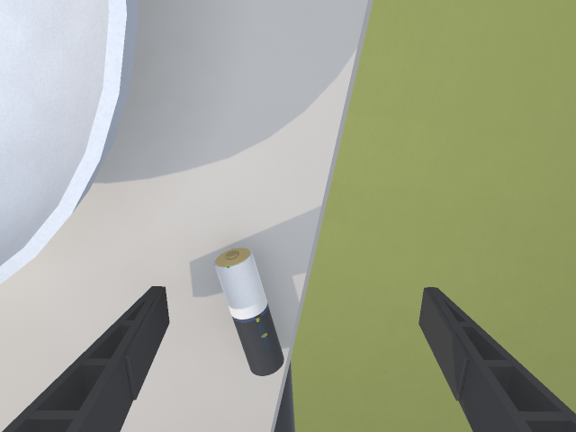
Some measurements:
How far is it from the spot at pixel 412,338 over to the battery at 249,310?
[A] 131.4 cm [B] 247.1 cm
A
How far is it from the spot at pixel 128,271 over to the spot at pixel 81,212?
[A] 0.5 cm [B] 2.7 cm [C] 1.6 cm [D] 0.9 cm
B
How far is it from the spot at pixel 189,247 over to the spot at pixel 105,319?
[A] 6.8 cm [B] 4.8 cm
B
How far is it from the spot at pixel 328,166 over to the spot at pixel 341,13?
[A] 0.6 cm [B] 1.2 cm [C] 4.8 cm [D] 2.4 cm
C
